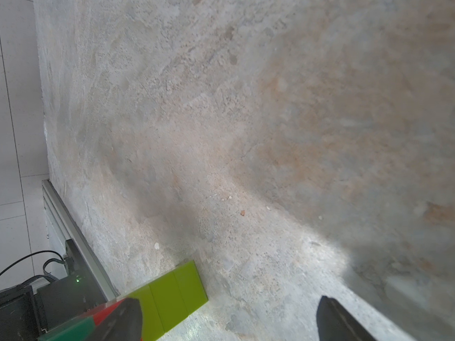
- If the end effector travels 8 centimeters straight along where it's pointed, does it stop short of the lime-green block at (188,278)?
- no
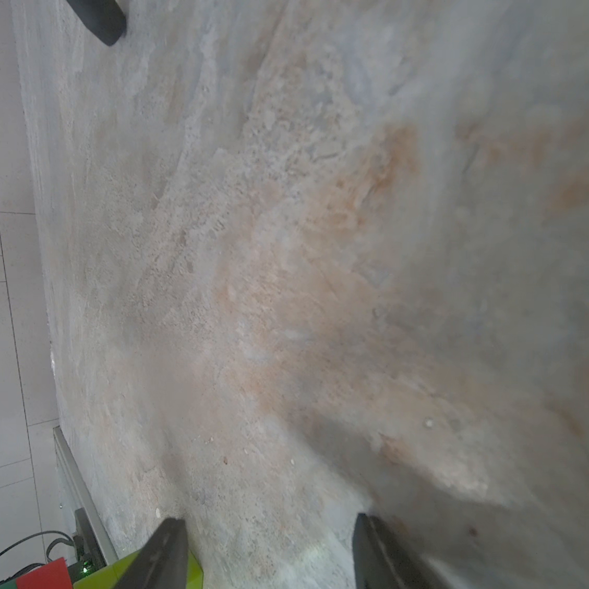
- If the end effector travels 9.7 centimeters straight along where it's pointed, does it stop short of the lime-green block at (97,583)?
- no
